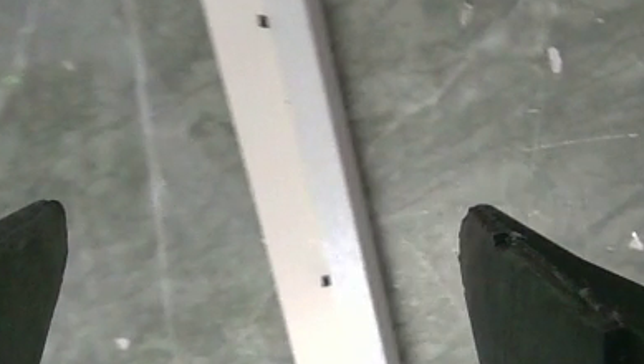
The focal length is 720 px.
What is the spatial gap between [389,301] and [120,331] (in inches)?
5.19

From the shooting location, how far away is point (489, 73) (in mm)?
239

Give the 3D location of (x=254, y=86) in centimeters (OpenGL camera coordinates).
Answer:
(-2.6, 3.5, -26.5)

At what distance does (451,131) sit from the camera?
0.25 meters

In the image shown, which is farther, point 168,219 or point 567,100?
point 168,219

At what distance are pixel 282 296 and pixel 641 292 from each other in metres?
0.21

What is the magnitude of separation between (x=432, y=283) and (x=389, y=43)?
0.09m

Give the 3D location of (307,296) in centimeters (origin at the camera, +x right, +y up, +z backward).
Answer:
(-0.6, -4.5, -29.0)

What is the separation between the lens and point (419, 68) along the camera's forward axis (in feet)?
0.81

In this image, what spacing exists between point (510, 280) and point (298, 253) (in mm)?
171

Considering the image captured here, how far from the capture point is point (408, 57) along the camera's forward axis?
0.24 m

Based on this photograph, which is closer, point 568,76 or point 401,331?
point 568,76

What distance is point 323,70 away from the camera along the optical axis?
0.25 m

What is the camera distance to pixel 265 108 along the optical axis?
0.873 feet

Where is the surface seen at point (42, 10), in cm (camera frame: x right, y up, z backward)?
(-11.5, 7.0, -28.5)

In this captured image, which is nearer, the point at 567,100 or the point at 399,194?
the point at 567,100

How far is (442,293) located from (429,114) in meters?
0.07

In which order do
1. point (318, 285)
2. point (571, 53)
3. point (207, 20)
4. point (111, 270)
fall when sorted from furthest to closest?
point (111, 270) > point (318, 285) > point (207, 20) > point (571, 53)

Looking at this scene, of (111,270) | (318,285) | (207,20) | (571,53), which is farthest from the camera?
(111,270)

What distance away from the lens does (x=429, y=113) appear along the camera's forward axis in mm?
250

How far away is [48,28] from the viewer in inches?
11.30

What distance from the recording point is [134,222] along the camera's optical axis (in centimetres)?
30.8
